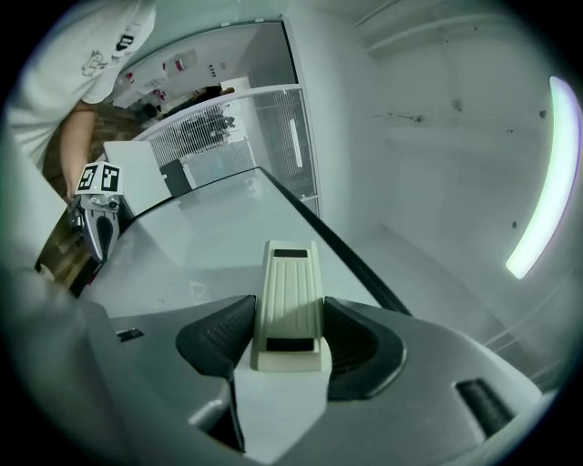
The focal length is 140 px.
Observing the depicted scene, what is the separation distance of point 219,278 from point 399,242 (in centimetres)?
273.1

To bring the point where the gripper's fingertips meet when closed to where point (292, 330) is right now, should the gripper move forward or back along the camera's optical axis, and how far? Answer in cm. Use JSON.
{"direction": "back", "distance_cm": 2.4}

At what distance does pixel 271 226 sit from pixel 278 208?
0.063m

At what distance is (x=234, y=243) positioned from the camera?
8.75 inches

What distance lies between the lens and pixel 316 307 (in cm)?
9.6

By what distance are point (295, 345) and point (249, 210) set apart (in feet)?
0.944

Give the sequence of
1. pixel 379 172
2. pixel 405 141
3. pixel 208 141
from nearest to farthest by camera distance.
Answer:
1. pixel 208 141
2. pixel 405 141
3. pixel 379 172

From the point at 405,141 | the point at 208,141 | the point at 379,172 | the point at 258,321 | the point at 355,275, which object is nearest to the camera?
the point at 258,321

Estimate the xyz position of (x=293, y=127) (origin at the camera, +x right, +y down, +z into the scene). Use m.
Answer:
(0.012, -1.113, 1.256)

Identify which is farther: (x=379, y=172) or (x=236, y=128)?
(x=379, y=172)

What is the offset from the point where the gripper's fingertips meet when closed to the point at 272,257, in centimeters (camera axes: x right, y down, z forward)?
(-1.0, -3.1, 1.3)

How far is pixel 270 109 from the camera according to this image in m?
1.097

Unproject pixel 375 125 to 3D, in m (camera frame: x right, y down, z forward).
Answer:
(1.131, -1.466, 1.423)

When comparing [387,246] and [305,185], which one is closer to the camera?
[305,185]

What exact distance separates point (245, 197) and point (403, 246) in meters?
2.601

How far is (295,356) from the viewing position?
0.070m

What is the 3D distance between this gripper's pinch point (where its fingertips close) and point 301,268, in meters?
0.028

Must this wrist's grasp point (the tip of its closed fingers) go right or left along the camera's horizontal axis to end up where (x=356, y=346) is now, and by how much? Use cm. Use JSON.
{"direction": "right", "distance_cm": 3.8}

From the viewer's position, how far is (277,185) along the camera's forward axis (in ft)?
1.371

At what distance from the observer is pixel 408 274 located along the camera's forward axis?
64.43 inches

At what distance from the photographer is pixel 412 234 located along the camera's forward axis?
6.021ft

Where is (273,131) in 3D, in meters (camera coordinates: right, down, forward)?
(-0.195, -1.041, 1.224)

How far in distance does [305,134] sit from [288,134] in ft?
0.647

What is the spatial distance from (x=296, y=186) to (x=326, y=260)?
5.127 ft

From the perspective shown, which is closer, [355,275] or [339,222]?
[355,275]

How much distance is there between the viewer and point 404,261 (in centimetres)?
180.0

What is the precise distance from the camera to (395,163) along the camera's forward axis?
162.4 cm
